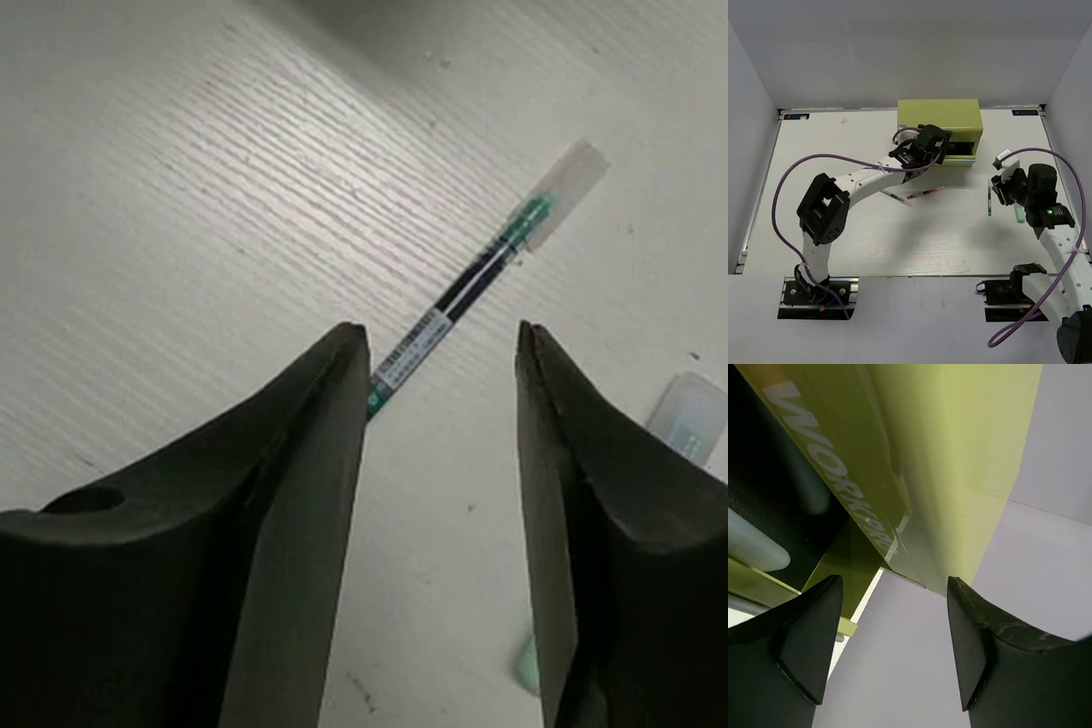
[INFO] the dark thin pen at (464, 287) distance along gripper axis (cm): 9.8
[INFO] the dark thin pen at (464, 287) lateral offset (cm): right 0.1
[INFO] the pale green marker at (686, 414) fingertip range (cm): 18.8
